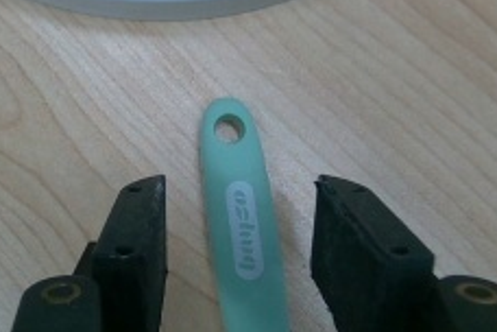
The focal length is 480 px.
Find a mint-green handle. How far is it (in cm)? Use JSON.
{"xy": [236, 184], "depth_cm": 12.2}
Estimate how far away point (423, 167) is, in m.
0.131
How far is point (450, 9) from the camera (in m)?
0.134
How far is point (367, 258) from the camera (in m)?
0.075
